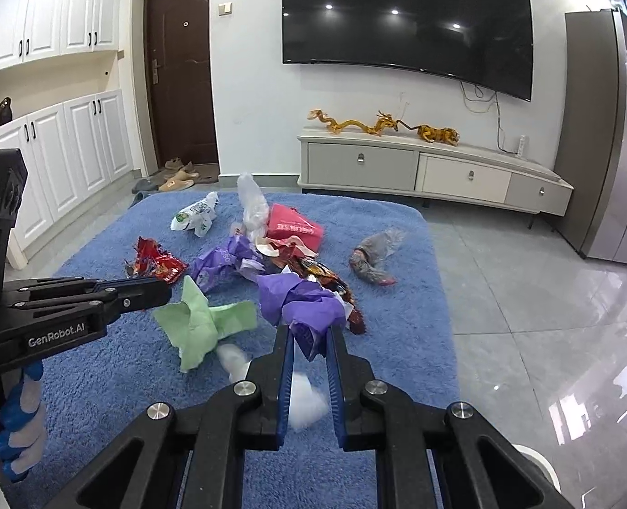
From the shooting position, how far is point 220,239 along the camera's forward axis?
38.9 cm

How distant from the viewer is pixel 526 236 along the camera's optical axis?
1388 millimetres

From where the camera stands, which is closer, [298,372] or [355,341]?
[298,372]

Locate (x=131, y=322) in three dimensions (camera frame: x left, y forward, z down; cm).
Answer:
(19.8, 25.2, 7.3)

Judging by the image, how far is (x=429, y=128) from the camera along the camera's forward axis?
1.392m

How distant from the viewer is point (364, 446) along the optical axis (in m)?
0.064

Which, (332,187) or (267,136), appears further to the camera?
(267,136)

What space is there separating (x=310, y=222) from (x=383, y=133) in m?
1.354

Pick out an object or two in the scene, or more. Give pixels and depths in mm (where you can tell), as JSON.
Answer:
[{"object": "crumpled purple bag", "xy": [304, 302], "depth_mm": 137}, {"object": "clear bag", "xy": [373, 258]}, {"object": "TV cabinet", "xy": [428, 174], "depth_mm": 1398}]

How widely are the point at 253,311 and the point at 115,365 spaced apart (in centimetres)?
15.2

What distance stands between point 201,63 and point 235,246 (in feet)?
7.846

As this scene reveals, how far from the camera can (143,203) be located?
0.513m

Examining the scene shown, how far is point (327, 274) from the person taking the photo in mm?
277

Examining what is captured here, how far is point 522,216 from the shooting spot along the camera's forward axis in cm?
162.8

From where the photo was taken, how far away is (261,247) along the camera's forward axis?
318 mm

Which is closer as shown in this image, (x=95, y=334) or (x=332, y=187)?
(x=95, y=334)

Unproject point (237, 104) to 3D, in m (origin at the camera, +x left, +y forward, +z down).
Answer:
(0.465, 1.528, -0.934)

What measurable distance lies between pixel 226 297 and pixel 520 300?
116.5cm
